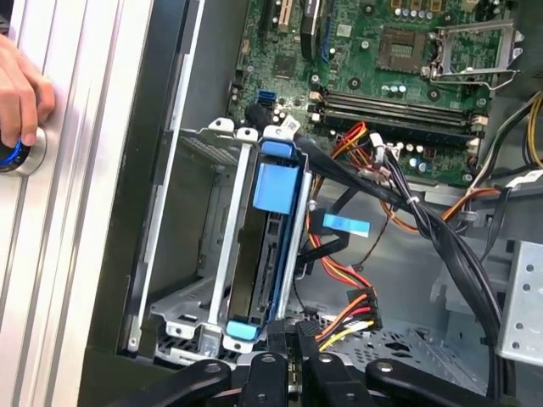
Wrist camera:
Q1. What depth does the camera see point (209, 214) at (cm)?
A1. 35.4 cm

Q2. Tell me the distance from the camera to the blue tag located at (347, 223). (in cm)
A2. 17.7 cm

